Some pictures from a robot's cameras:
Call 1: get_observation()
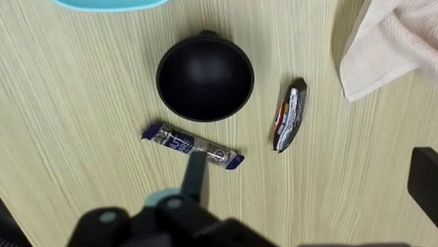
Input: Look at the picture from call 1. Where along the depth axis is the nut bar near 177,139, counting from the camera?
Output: 56.8 cm
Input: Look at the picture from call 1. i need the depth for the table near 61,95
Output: 53.8 cm
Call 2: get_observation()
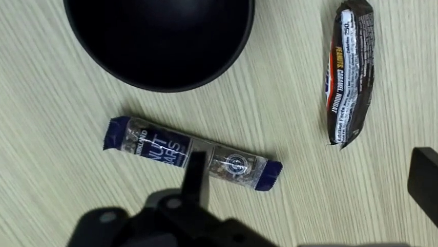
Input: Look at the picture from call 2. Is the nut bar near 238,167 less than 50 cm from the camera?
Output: yes
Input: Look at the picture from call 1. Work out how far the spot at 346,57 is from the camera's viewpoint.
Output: 50.8 cm
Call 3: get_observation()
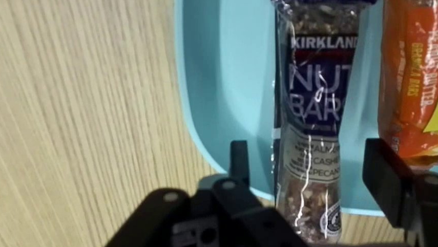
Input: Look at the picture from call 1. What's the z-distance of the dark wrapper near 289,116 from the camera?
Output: 55.1 cm
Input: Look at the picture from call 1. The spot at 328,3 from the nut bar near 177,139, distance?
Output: 28.7 cm
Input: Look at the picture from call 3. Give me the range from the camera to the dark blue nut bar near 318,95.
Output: 16.4 cm
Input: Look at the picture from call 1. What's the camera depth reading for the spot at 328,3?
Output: 48.0 cm
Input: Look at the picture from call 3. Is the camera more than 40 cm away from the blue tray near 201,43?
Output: no
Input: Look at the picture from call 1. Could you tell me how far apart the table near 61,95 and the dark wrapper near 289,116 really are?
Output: 32.8 cm
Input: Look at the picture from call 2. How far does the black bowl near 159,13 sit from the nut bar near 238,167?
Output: 15.0 cm
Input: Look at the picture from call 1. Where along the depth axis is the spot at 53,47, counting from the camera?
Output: 49.6 cm
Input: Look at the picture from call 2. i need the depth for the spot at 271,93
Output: 33.0 cm
